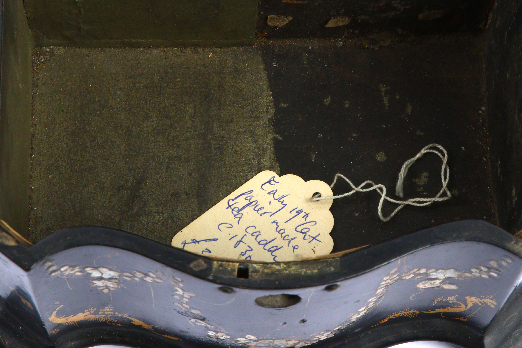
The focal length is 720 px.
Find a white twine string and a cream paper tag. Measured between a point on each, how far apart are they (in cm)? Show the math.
White twine string: at (400, 185), depth ≈ 21.3 cm
Cream paper tag: at (264, 222), depth ≈ 21.0 cm
Offset across the image ≈ 4.2 cm
Depth offset = 21.3 - 21.0 = 0.3 cm
Total distance = sqrt(offset across the image^2 + depth offset^2) = sqrt(4.2^2 + 0.3^2) = 4.2 cm
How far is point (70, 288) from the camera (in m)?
0.180
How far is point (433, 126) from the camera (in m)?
0.222
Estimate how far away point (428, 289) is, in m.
0.187
